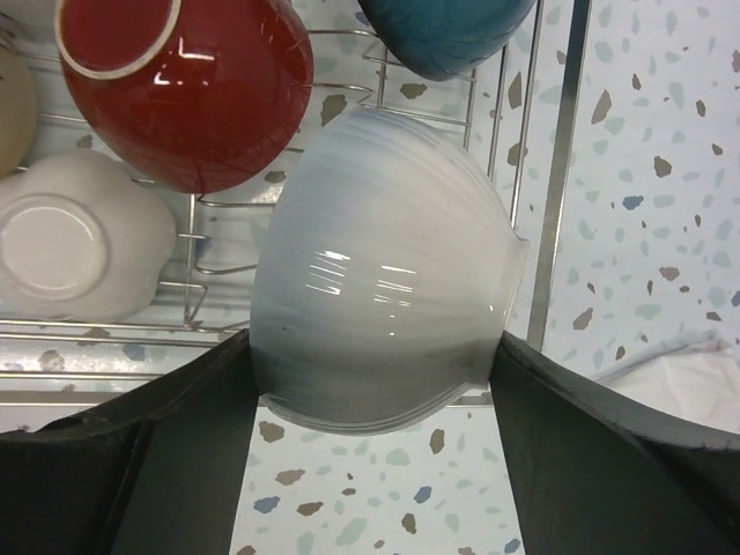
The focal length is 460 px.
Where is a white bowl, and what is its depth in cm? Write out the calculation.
Pixel: (86, 236)
Edges: (87, 150), (87, 320)
Apparent size = 320 − 150 = 170 px
True size ≈ 9.0 cm
Distance from the camera = focal length × true size / apparent size = 460 × 9.0 / 170 = 24.4 cm
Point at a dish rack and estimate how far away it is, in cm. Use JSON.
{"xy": [193, 286], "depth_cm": 30.0}
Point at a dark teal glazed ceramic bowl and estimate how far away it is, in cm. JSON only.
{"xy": [441, 39], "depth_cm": 21.8}
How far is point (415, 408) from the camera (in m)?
0.132
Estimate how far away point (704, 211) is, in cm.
38.4
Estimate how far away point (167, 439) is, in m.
0.081
